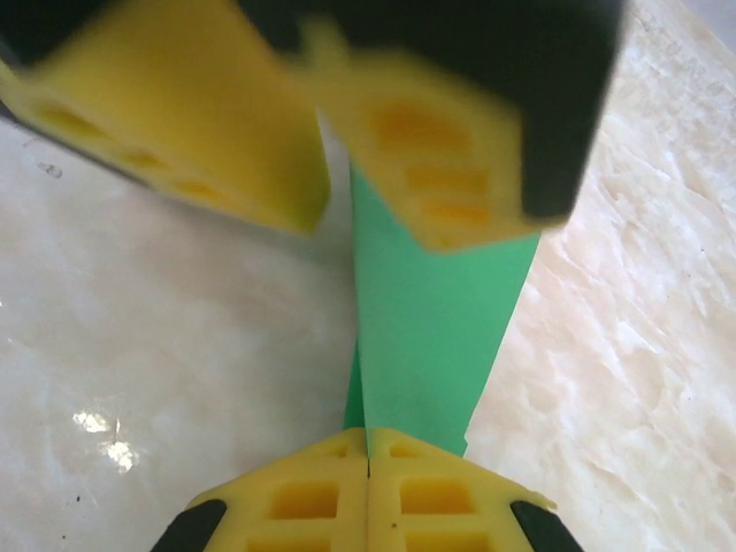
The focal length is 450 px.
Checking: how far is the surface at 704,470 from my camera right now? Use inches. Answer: approximately 6.9 inches
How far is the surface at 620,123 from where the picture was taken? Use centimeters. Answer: approximately 27.0 centimeters
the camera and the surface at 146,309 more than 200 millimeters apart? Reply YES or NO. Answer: NO
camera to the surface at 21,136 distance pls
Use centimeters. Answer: approximately 11.9 centimeters
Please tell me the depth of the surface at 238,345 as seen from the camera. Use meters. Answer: approximately 0.120 meters
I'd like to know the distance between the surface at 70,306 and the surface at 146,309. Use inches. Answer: approximately 0.7 inches
